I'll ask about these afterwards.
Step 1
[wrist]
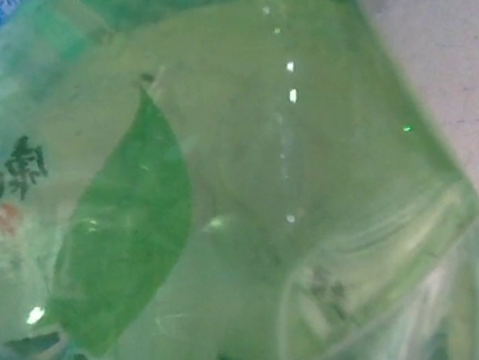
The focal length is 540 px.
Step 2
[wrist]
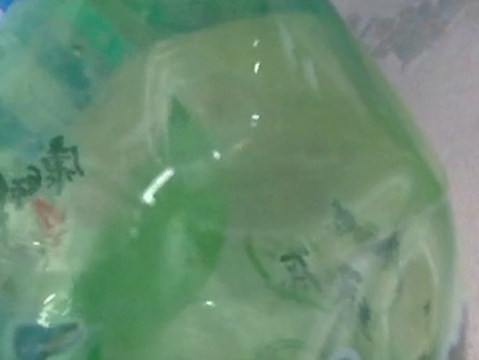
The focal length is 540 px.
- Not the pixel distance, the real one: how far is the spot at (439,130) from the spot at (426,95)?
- roughly 4.0 centimeters
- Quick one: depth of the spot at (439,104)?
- roughly 37.3 centimeters
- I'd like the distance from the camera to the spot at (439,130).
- roughly 35.6 centimeters
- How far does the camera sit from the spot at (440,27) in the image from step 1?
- roughly 37.8 centimeters
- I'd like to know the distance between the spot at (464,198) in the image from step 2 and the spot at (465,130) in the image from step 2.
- roughly 5.5 centimeters
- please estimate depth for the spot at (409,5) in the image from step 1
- roughly 41.3 centimeters
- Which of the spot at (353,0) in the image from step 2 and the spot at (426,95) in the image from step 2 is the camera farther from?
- the spot at (353,0) in the image from step 2
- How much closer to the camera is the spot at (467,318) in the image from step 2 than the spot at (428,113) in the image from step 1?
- 7.1 centimeters
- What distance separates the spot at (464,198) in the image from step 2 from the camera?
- roughly 30.9 centimeters
